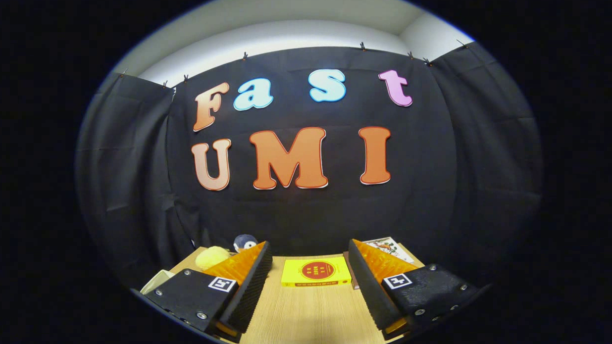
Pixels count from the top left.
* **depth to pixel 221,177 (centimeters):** 80.4
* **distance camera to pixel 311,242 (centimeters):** 74.0
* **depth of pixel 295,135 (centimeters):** 73.9
